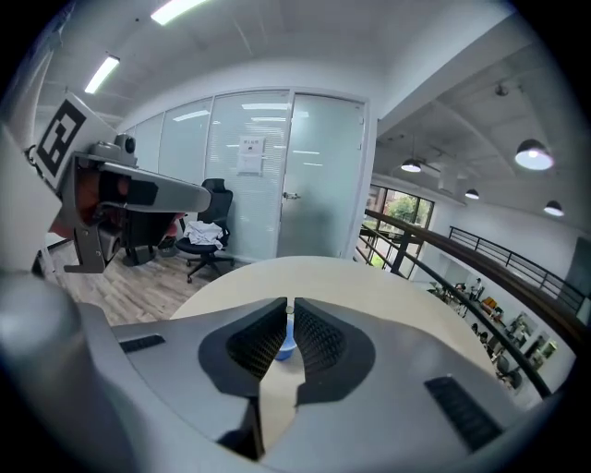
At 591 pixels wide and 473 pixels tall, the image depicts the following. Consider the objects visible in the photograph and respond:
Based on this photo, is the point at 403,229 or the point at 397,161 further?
the point at 397,161

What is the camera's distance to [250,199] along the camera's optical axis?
1.76 meters

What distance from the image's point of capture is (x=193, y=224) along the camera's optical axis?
145.3 cm

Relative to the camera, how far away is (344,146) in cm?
147.0

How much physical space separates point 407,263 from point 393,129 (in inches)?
197.32

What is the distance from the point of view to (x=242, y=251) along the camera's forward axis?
78.80 inches

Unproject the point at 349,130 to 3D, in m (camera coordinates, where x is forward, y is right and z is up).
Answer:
(1.403, 0.674, 1.248)

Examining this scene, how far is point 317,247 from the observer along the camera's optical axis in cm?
189.6

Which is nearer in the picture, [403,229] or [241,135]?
[403,229]

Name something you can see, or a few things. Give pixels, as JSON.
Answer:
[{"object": "cup", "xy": [287, 350]}]

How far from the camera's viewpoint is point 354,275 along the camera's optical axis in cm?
60.9

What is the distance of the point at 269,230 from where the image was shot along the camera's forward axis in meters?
1.87

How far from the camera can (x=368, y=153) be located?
141.5 cm

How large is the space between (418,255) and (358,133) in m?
6.01

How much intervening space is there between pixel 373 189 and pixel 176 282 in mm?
5934

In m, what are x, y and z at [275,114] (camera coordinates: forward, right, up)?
(1.401, -0.222, 1.469)

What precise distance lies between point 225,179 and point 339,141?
1528mm

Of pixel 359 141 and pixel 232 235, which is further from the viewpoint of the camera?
pixel 232 235
